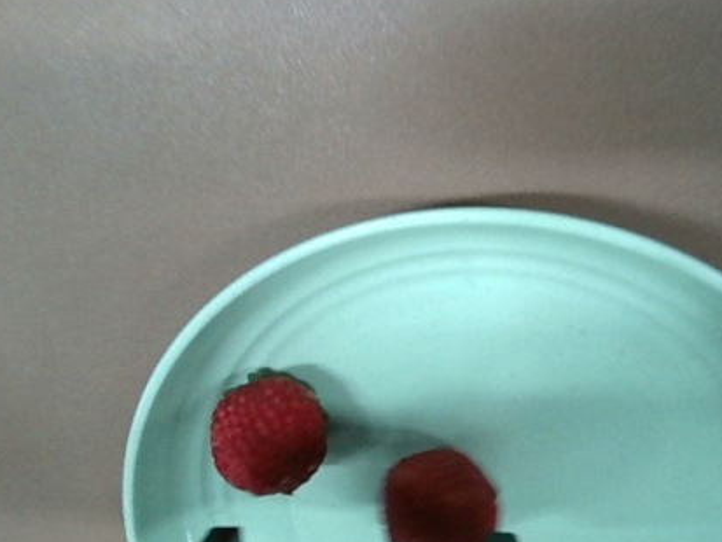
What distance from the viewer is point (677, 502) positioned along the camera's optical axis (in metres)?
0.170

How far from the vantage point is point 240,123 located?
17.5 cm

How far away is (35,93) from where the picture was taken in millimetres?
186

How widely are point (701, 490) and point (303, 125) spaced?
0.139m

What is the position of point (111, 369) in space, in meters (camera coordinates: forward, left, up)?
(0.207, 0.075, -0.030)

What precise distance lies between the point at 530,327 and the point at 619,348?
0.073 feet

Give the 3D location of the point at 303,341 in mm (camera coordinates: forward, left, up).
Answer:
(181, 15, -19)

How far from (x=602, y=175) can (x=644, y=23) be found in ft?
0.108

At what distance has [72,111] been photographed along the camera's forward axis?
0.185m

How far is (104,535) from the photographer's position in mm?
230

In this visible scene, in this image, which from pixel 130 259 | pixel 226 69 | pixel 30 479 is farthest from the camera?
pixel 30 479

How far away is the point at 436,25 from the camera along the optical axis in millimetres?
157

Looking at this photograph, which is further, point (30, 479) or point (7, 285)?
point (30, 479)

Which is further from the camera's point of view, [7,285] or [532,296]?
[7,285]

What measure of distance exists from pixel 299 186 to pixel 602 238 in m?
0.077

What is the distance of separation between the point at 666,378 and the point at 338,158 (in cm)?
9.8

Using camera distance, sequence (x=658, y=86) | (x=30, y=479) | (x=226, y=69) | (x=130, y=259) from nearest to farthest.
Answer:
(x=658, y=86) < (x=226, y=69) < (x=130, y=259) < (x=30, y=479)

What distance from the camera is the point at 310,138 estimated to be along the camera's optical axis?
172 mm

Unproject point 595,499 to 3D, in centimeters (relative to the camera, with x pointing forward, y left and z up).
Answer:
(17.6, -6.4, -6.2)

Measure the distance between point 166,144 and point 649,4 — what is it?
0.391 feet

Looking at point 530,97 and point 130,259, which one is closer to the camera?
point 530,97

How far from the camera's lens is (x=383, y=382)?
0.595 feet

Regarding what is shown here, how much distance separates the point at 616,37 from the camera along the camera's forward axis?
0.487 feet
